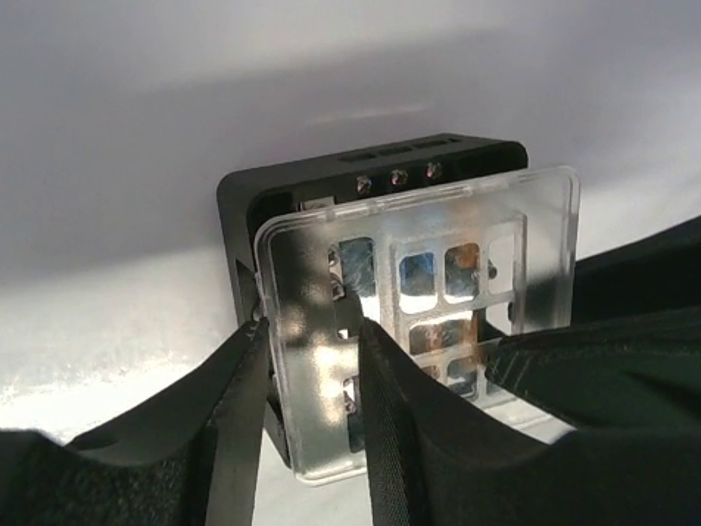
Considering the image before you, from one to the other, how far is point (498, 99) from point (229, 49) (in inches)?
3.79

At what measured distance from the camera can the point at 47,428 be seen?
0.165 metres

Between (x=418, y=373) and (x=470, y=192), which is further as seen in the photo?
(x=470, y=192)

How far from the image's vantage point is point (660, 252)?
0.162m

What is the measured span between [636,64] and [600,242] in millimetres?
71

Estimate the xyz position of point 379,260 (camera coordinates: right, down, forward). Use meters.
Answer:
(0.007, -0.001, 0.149)

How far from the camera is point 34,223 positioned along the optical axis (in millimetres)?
147

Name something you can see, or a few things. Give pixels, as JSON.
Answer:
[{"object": "clear cover", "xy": [535, 218]}]

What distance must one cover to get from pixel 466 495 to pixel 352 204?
0.102 meters

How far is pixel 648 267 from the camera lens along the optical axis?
165mm

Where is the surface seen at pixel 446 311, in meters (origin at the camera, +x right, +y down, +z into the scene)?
(0.027, 0.013, 0.162)

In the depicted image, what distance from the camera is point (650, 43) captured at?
0.227m

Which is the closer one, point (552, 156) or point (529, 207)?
point (529, 207)

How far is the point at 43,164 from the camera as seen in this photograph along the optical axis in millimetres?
144

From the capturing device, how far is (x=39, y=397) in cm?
16.1

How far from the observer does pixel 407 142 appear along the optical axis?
0.185m

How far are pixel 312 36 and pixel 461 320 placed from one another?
9.3 centimetres
